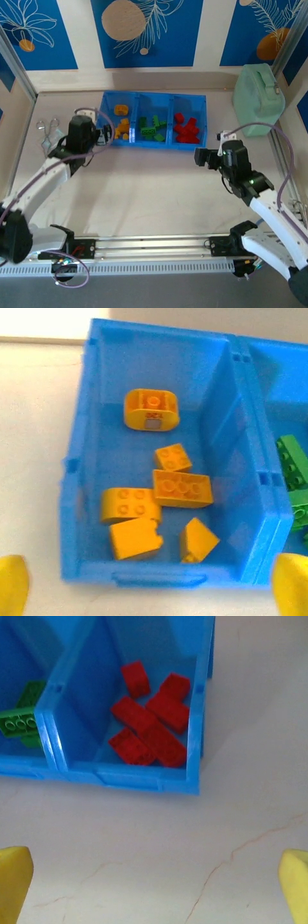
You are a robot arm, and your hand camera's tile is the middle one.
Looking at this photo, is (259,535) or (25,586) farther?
(259,535)

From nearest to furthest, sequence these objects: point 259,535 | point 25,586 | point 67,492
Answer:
point 25,586
point 67,492
point 259,535

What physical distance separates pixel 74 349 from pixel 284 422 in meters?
0.31

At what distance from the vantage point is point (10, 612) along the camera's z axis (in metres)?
0.08

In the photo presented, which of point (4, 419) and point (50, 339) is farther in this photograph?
point (50, 339)

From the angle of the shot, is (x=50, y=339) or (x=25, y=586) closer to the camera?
(x=25, y=586)

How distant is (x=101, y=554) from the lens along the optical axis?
0.28 metres

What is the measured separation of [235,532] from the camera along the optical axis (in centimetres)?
25.3

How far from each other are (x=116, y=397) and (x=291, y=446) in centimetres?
21.6

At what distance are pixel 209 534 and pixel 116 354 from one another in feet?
0.68

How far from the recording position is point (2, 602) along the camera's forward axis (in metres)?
0.08

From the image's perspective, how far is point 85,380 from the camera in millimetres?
251

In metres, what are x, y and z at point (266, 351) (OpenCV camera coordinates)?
(0.120, -0.118, 0.317)

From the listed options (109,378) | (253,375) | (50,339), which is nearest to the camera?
(253,375)

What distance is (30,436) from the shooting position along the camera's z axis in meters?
0.34

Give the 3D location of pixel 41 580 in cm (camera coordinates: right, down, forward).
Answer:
(-10.3, 10.8, 26.6)

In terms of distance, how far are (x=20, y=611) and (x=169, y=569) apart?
16.0 cm

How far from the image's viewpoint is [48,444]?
34.0cm

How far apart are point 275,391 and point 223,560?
0.21 m

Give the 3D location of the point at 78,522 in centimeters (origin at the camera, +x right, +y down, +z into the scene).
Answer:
(-5.5, 4.4, 21.3)

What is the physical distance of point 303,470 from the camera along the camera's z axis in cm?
33.3

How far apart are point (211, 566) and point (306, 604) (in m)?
0.17

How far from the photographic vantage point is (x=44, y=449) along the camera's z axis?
33.6cm
